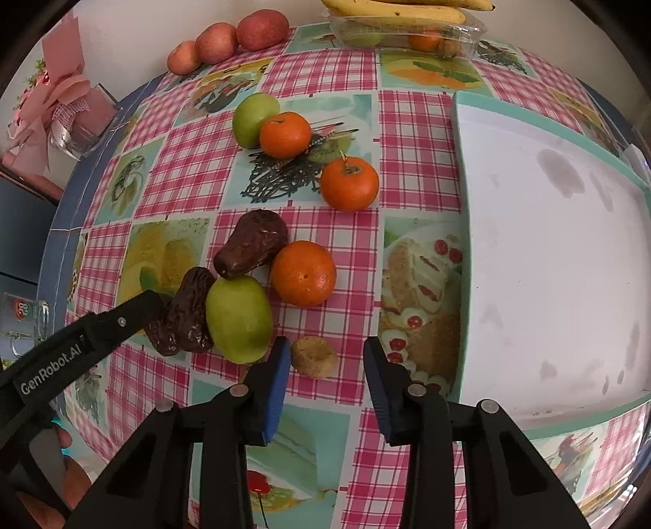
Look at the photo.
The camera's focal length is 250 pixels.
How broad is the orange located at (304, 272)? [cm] 3.5 centimetres.
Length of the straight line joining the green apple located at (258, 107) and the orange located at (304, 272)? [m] 0.142 metres.
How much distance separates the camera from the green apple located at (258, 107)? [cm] 15.8 centimetres.
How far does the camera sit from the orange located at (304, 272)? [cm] 12.6 centimetres.
